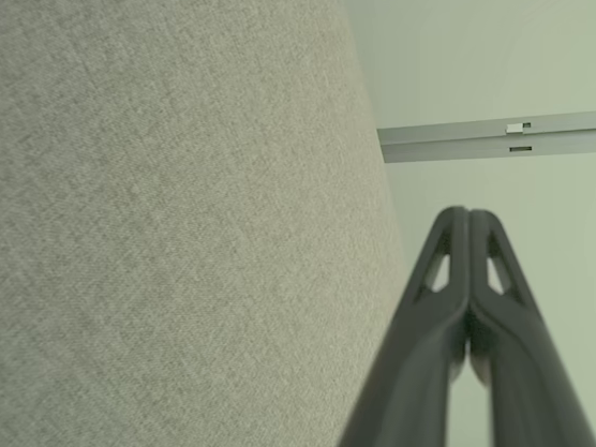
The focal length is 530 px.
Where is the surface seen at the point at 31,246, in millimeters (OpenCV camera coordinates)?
(-68, 6, 161)

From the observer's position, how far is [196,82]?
0.719 ft

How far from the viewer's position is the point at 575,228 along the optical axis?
0.781 metres

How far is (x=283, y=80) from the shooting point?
0.282 meters

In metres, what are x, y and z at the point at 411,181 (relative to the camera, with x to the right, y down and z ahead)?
(0.177, -0.065, 0.823)

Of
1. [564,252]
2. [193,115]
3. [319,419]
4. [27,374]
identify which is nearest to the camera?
[27,374]

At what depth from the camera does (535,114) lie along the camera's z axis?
690mm

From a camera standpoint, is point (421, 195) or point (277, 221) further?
point (421, 195)

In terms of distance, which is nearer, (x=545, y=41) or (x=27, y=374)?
(x=27, y=374)

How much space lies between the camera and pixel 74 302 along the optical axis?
0.564 ft

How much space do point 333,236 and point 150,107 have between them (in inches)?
6.20

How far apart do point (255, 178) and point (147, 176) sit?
0.066m

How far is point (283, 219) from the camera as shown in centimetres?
27.4

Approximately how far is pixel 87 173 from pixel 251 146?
89 millimetres

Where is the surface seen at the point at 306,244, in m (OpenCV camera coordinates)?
(0.005, 0.012, 0.296)

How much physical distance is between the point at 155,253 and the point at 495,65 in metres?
0.606

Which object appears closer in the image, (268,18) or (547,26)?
(268,18)

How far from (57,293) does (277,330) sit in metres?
0.116

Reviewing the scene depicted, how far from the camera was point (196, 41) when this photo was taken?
219mm

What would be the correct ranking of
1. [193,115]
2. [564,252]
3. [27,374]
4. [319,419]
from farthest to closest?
[564,252] > [319,419] > [193,115] > [27,374]

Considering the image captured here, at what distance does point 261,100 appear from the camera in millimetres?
261

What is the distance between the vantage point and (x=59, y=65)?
0.548ft

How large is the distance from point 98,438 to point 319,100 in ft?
0.700
